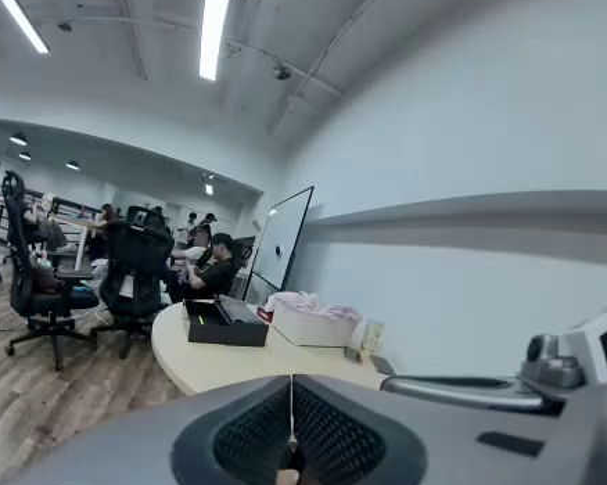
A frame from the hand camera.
Prompt: Need the closer of the surface at column 458, row 290 and the surface at column 286, row 108 to the camera.
Response: I'd say the surface at column 458, row 290.

Prompt: Tell me if the surface at column 182, row 291 is beyond 4 ft from the camera.
Response: yes

Prompt: Can you tell how much farther the camera is from the surface at column 196, row 96 than from the surface at column 318, row 165?
Response: 2.9 ft farther.

Prompt: Which of these is closer to the viewer: the surface at column 395, row 219 or the surface at column 164, row 104?
Response: I'd say the surface at column 395, row 219.

